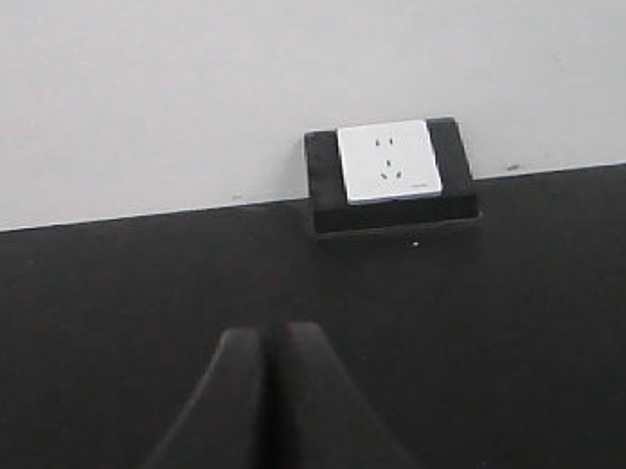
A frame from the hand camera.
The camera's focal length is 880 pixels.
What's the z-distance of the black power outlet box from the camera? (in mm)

777 millimeters

